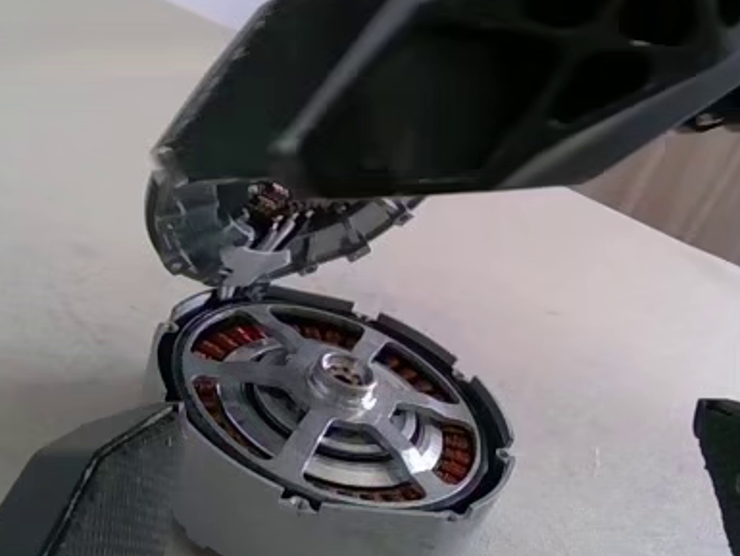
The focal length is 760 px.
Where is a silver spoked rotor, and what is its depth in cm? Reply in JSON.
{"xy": [329, 403], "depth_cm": 18.4}
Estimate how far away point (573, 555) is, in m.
0.225
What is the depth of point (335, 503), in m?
0.159
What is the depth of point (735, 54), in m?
0.074
